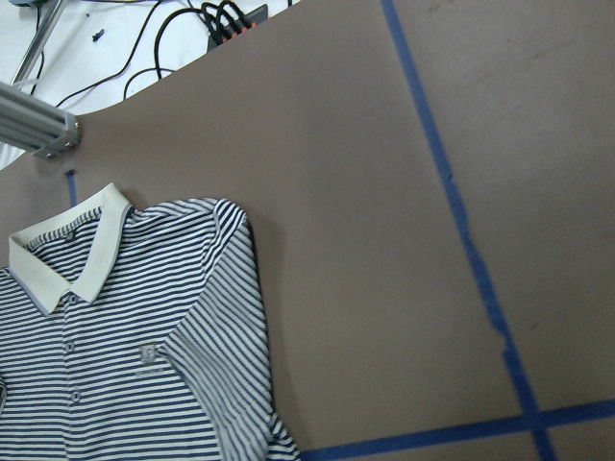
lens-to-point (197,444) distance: 378 mm
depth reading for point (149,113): 492 mm
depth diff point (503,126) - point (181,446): -57 mm
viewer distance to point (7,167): 585 mm
